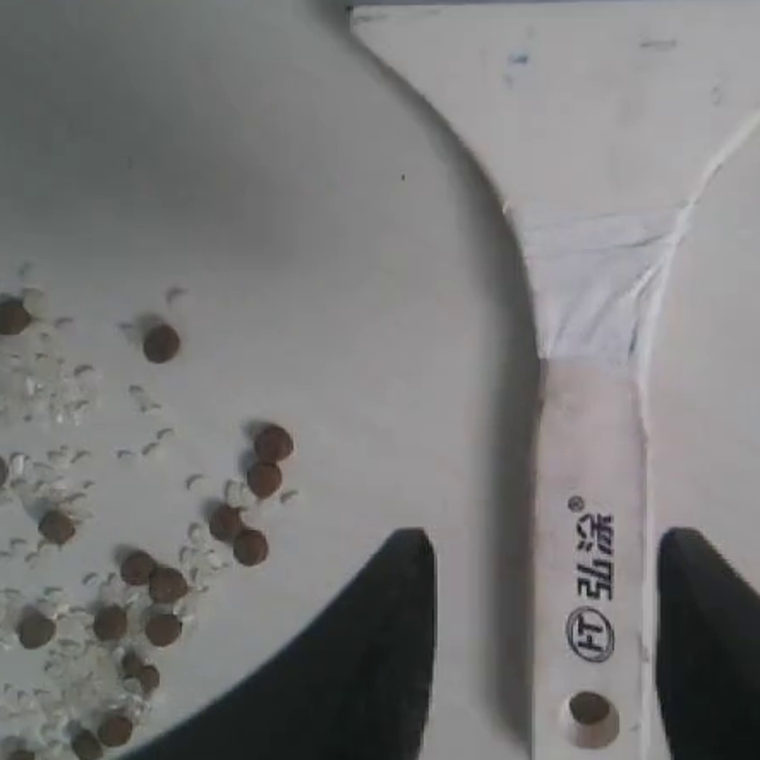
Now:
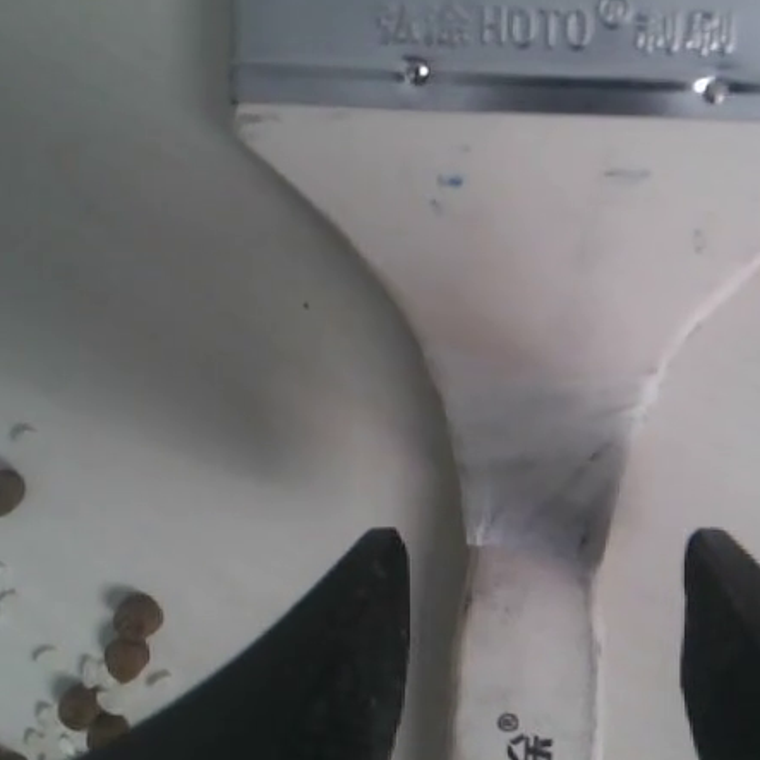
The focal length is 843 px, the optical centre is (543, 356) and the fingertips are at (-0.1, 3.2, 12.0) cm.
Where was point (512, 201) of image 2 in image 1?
[564, 74]
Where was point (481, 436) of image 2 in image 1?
[548, 266]
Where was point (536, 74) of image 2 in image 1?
out of view
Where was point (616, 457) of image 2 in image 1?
[657, 276]
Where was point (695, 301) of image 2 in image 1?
[716, 144]
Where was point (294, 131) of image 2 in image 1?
[397, 26]
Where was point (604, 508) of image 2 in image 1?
[648, 320]
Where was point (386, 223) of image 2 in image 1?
[466, 97]
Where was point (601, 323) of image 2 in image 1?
[639, 172]
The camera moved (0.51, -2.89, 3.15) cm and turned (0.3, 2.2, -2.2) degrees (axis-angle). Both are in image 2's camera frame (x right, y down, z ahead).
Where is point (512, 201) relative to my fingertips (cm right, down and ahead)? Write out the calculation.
In image 1: (564, 74)
Lens distortion: small
Without the rotation = (564, 74) rotated by (-0.3, -2.2, 2.2) degrees = (542, 79)
Shift in y = 79 - 201 = -122 px
Pixels from centre = 79 - 356 = -277 px
Depth = (focal length * move down - pixels from centre * move ahead) / shift = (843 * (-2.89) - (-277) * 3.15) / (-122) = (-2436.27 - (-872.55)) / (-122) = -1563.72 / (-122) = 12.8 cm
Right of the camera = (x - centre x) * depth / focal length = (512 - 543) * 12.8 / 843 = -0.5 cm
Down from the camera = (y - centre y) * depth / focal length = (201 - 356) * 12.8 / 843 = -2.4 cm
From the fingertips = (right, down, depth) - fingertips = (-0.5, -2.4, 12.8) - (-0.1, 3.2, 12.0) = (-0.4, -5.6, 0.8) cm
Between the fingers? no
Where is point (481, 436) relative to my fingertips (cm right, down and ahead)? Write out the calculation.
In image 1: (548, 266)
Lens distortion: small
Without the rotation = (548, 266) rotated by (-0.3, -2.2, 2.2) degrees = (519, 270)
Shift in y = 270 - 436 = -166 px
Pixels from centre = 270 - 356 = -86 px
Depth = (focal length * move down - pixels from centre * move ahead) / shift = (843 * (-2.89) - (-86) * 3.15) / (-166) = (-2436.27 - (-270.9)) / (-166) = -2165.37 / (-166) = 13.0 cm
Right of the camera = (x - centre x) * depth / focal length = (481 - 543) * 13.0 / 843 = -1.0 cm
Down from the camera = (y - centre y) * depth / focal length = (436 - 356) * 13.0 / 843 = 1.2 cm
From the fingertips = (right, down, depth) - fingertips = (-1.0, 1.2, 13.0) - (-0.1, 3.2, 12.0) = (-0.9, -2.0, 1.0) cm
Between the fingers? no
